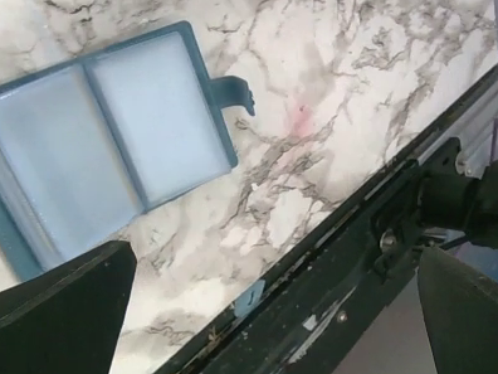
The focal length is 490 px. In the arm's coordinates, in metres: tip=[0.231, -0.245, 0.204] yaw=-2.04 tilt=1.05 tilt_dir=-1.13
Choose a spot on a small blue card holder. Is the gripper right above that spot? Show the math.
Small blue card holder: at (228, 91)
Where the gripper would land: (50, 207)
Offset right in the image ≈ 0.116 m
Offset up in the image ≈ 0.069 m
Image right, in the arm's axes = (cos(yaw), sin(yaw)) = (cos(-2.04), sin(-2.04)) = (-0.452, -0.892)
Image up, in the arm's axes = (-sin(yaw), cos(yaw)) = (0.892, -0.452)
Move = offset right * image right + offset up * image up = 0.116 * (-0.452, -0.892) + 0.069 * (0.892, -0.452) = (0.009, -0.135) m
Goal = tip + move = (0.231, -0.245) + (0.009, -0.135) = (0.240, -0.380) m
Length of the move = sqrt(0.009^2 + (-0.135)^2) = 0.135 m
Lined up (within 0.02 m)? 0.135 >= 0.02, so no
